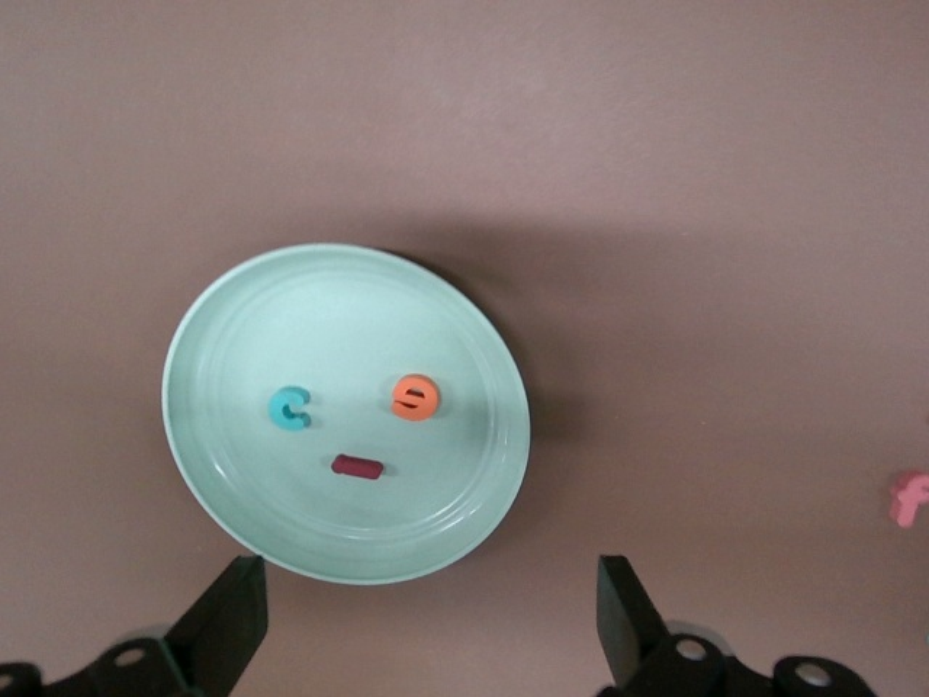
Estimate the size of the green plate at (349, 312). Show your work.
True size ≈ 19.6 cm
Opposite edges: (167, 354), (525, 474)
Size in the image = √((525 − 167)² + (474 − 354)²) = 378 px
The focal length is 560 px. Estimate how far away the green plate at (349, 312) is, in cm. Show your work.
Depth = focal length × true size / size in the image = 560 × 19.6 / 378 = 29.0 cm
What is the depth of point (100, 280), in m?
0.305
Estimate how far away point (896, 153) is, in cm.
26.7
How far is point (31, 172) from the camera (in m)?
0.289
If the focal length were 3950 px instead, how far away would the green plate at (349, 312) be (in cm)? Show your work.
Depth = focal length × true size / size in the image = 3950 × 19.6 / 378 = 204.8 cm
